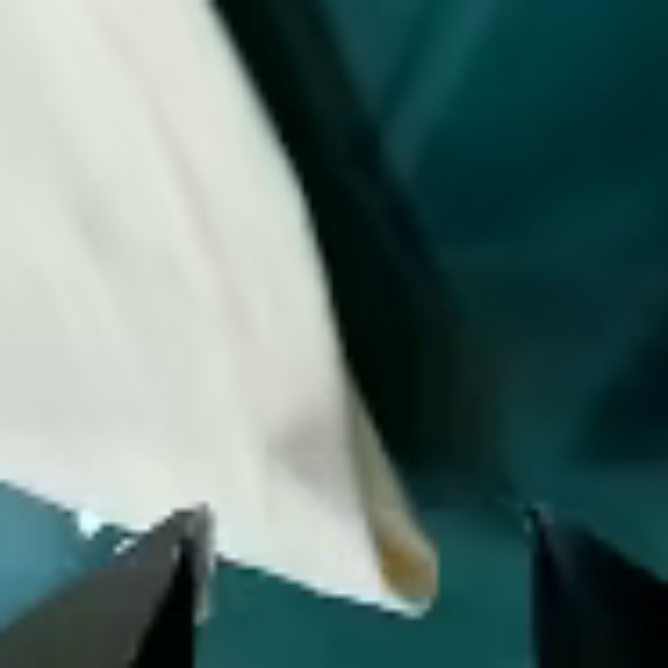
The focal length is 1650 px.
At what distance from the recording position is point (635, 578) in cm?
14.6

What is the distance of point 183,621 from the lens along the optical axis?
0.153m

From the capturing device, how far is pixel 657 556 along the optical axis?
19.7 centimetres

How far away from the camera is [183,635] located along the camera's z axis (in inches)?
6.06

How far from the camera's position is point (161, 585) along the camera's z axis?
0.478 feet

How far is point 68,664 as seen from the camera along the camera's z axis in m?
0.128

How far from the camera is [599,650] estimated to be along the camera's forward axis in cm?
13.4

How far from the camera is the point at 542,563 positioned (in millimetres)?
155

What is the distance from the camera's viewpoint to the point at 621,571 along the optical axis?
5.80 inches
